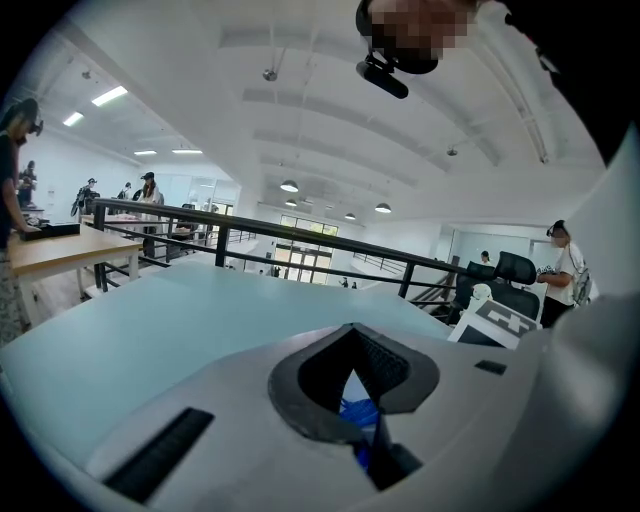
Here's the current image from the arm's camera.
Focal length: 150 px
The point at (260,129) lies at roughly 11.3 feet from the camera.
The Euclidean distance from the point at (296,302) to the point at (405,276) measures 3.2 feet.
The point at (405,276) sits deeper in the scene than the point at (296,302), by 1.9 feet.
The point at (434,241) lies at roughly 13.1 feet from the camera.
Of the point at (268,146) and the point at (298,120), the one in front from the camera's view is the point at (298,120).
